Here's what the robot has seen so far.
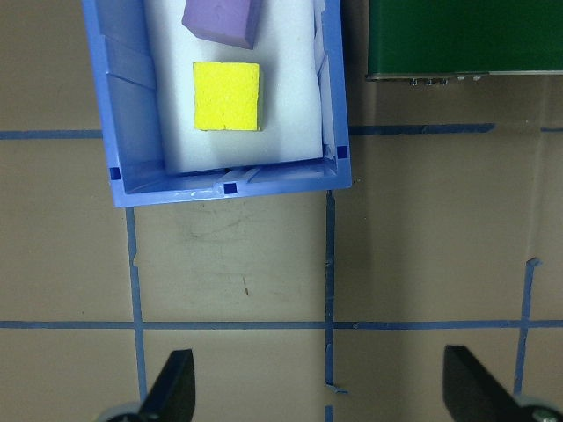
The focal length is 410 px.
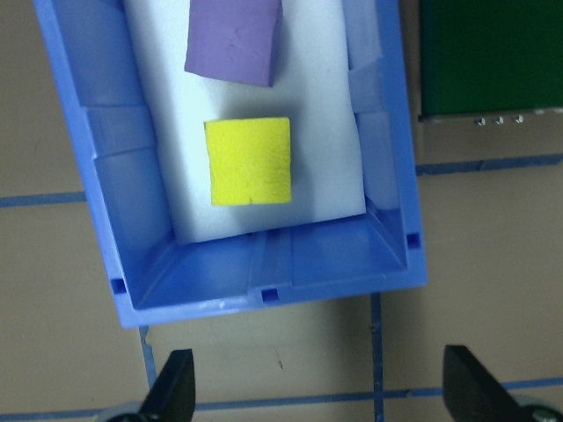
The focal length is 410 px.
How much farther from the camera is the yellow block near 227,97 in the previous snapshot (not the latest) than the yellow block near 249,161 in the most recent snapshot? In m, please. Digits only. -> 0.09
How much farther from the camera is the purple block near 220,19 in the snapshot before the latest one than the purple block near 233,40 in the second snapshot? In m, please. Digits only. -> 0.09
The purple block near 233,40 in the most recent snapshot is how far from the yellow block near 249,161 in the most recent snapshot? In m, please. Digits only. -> 0.09
